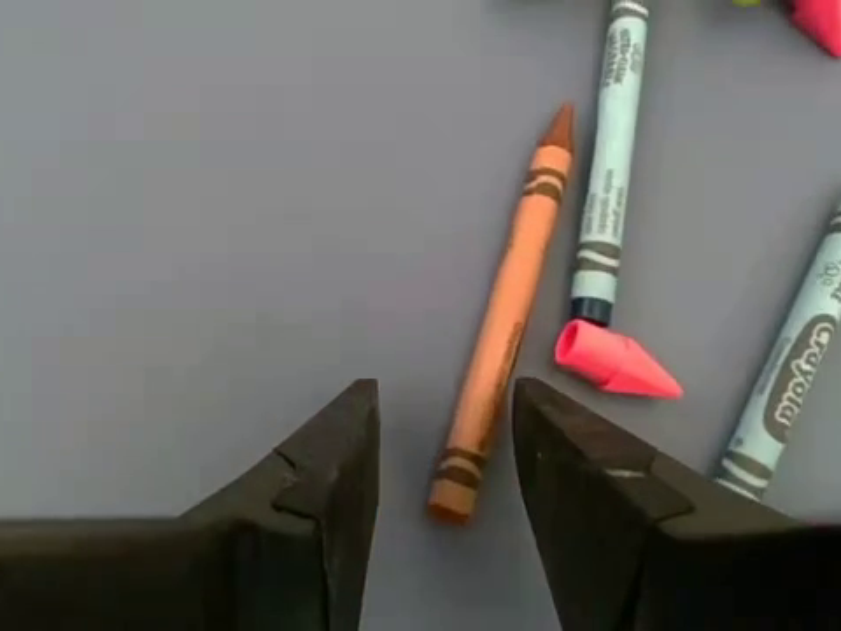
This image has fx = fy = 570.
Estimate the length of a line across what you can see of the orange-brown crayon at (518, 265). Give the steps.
Actual size: about 9.0 cm
Edges: (445, 520), (565, 104)
Size in pixels = sqrt((565 - 445)^2 + (520 - 104)^2) = 433 px
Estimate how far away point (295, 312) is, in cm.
11.7
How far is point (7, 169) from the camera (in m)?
0.119
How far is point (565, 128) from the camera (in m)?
0.121
